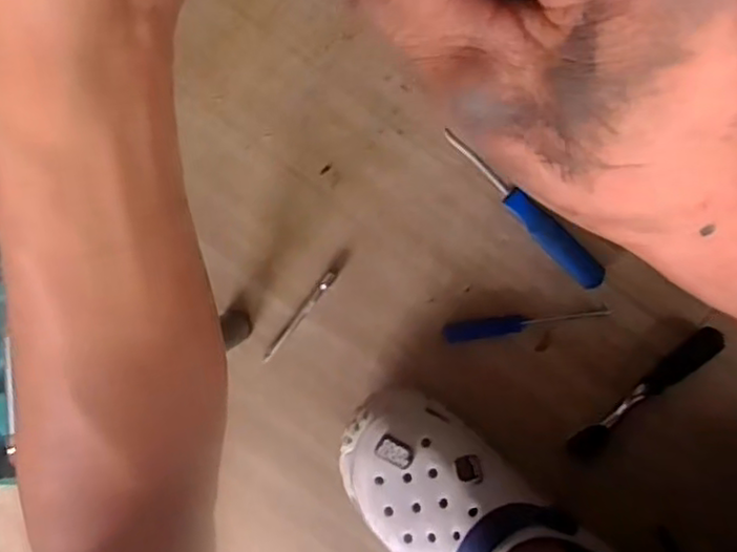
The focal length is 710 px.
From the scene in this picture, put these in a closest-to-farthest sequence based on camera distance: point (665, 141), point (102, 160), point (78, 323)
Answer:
point (665, 141) → point (102, 160) → point (78, 323)

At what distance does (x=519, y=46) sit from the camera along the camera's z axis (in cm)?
13.6

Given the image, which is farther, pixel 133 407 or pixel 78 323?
pixel 133 407

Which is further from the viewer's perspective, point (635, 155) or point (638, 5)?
point (635, 155)

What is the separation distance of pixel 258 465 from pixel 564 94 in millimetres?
529

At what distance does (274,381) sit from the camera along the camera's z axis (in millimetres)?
603

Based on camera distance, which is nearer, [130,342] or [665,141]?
[665,141]

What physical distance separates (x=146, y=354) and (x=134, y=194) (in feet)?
0.21

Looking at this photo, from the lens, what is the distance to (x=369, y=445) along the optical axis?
0.55 meters

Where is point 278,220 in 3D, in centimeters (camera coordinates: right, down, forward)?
(-7.5, -4.6, 59.4)

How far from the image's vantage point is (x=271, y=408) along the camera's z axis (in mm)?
604

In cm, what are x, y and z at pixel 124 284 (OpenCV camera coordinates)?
(-7.9, 0.3, 22.9)

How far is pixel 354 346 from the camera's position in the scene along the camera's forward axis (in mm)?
597

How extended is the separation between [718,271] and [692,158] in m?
0.04

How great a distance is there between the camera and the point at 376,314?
23.21 inches

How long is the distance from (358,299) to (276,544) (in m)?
0.23

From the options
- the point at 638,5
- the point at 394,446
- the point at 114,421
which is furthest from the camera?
the point at 394,446

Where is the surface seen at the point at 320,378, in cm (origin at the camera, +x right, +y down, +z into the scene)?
(-4.1, 8.8, 60.4)

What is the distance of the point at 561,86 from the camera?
0.13 m

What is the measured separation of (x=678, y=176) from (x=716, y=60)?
0.03 metres

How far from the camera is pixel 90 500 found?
0.27m

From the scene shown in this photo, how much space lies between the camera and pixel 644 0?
116 mm
